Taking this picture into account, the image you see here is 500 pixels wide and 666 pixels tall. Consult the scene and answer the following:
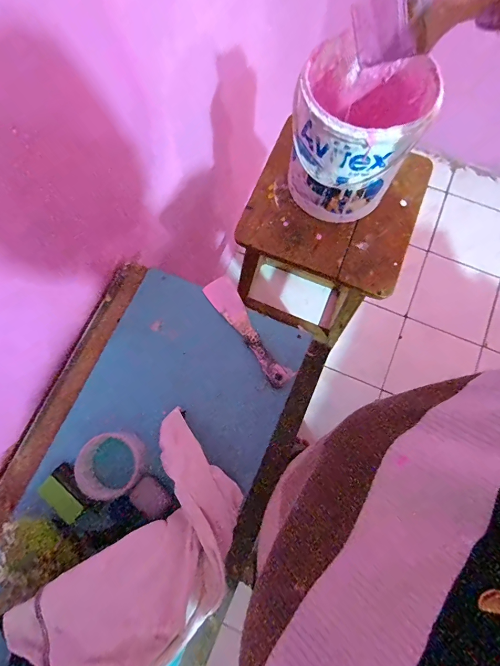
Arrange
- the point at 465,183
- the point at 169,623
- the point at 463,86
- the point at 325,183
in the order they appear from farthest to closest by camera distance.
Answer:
the point at 465,183
the point at 463,86
the point at 325,183
the point at 169,623

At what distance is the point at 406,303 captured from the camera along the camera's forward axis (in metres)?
1.290

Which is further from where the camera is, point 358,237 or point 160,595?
point 358,237

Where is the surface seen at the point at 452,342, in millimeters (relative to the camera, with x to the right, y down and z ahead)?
(773, 35, 1256)

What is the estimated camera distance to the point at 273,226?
1.950ft

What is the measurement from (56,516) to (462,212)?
6.029ft

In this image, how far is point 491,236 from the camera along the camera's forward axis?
1.557 m

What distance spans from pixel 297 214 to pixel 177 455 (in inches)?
17.69

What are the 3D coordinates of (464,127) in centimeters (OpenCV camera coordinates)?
(91.5, -87.9, 141.0)

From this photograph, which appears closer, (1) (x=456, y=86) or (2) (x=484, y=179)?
(1) (x=456, y=86)

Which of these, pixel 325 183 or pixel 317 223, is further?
pixel 317 223

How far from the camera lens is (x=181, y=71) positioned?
858mm

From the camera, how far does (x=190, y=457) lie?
1.499 ft

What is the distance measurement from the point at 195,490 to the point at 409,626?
285 millimetres

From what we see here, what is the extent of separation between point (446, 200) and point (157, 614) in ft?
5.846

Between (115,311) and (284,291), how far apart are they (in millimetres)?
788

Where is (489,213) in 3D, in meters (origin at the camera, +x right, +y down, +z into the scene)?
(1.068, -0.536, 1.473)

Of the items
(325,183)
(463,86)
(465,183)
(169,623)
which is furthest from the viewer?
(465,183)

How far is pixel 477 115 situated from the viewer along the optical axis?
1316 millimetres

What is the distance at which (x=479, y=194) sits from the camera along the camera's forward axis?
1456 mm

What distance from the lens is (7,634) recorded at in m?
0.349

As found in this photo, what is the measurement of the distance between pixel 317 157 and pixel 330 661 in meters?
0.538

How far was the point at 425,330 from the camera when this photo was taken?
1.281m
